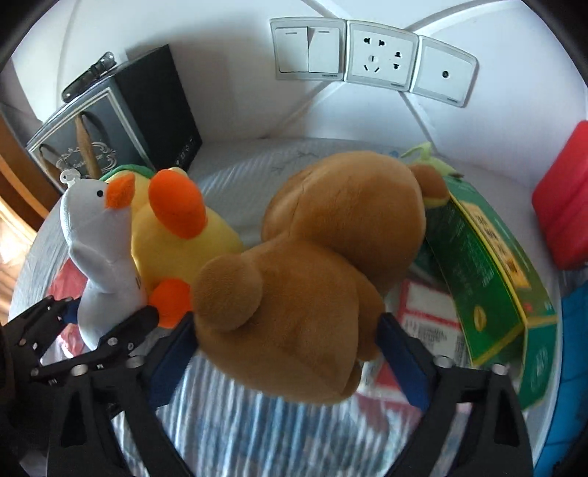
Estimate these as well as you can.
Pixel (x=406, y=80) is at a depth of 185mm.
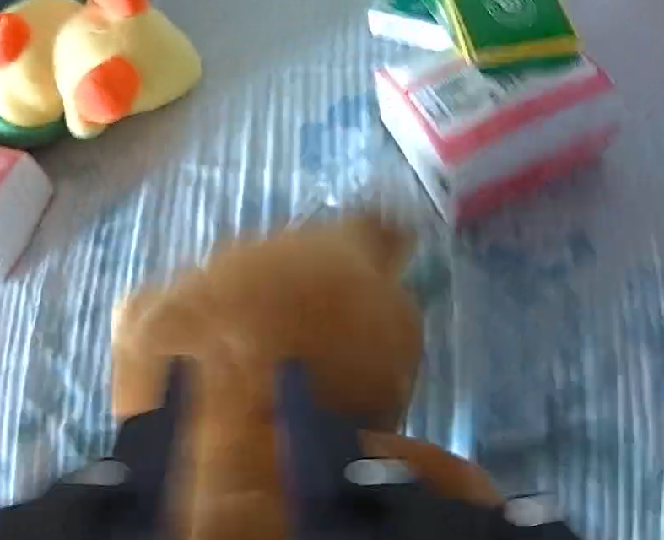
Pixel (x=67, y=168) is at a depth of 324mm.
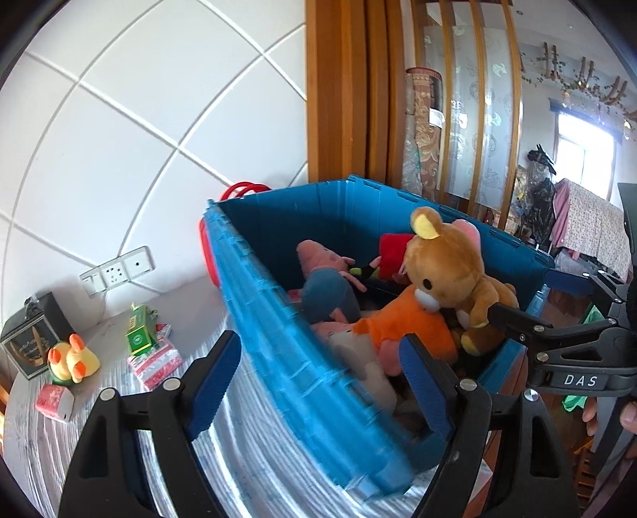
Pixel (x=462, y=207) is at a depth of 1305mm.
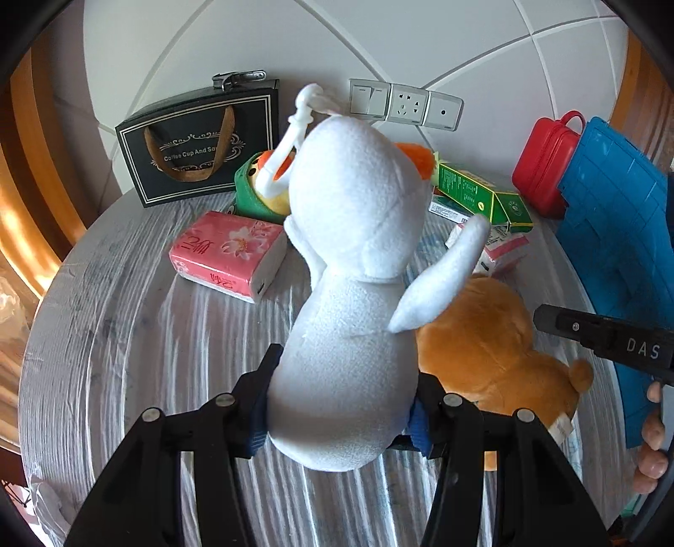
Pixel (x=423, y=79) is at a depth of 372mm.
